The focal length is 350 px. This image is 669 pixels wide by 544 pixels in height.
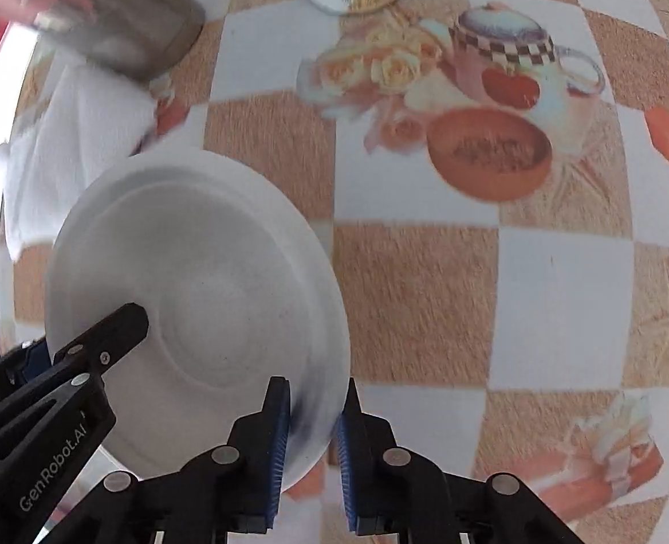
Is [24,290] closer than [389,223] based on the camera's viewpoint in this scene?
No

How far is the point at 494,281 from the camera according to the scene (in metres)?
0.141

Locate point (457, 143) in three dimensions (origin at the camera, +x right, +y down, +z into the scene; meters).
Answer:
(0.056, -0.058, 0.147)

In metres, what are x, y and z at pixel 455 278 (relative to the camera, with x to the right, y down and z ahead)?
(0.051, 0.002, 0.145)

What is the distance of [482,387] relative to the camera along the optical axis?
0.458ft

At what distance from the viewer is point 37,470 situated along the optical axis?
0.055m

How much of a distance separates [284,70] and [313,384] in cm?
15.4

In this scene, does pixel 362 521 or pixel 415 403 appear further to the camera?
pixel 415 403

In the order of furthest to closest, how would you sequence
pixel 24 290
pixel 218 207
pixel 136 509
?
pixel 24 290 → pixel 218 207 → pixel 136 509

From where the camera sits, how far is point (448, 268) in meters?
0.146

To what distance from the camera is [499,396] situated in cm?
13.7

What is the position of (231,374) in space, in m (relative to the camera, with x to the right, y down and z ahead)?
(-0.047, 0.046, 0.152)

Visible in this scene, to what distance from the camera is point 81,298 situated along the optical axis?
0.431 ft

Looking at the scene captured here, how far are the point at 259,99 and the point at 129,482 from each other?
17.6 cm

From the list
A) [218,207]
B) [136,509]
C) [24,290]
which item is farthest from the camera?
[24,290]

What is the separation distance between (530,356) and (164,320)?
0.549 feet

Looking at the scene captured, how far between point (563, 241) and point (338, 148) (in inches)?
4.35

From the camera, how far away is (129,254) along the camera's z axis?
138 mm

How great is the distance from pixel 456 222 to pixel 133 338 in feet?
0.492

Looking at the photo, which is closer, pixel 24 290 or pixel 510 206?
pixel 510 206

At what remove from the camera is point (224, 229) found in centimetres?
13.3

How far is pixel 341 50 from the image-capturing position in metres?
0.160
